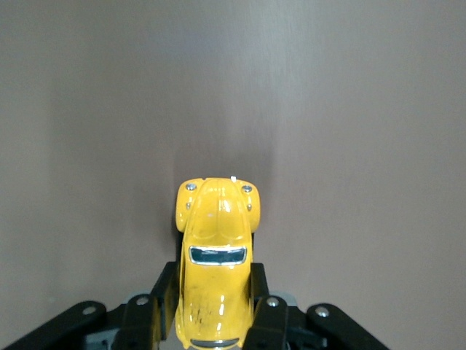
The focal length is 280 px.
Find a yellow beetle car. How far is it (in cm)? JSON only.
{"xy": [217, 209], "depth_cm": 14.2}
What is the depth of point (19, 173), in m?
0.170
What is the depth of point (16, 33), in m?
0.166
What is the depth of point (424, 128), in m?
0.191
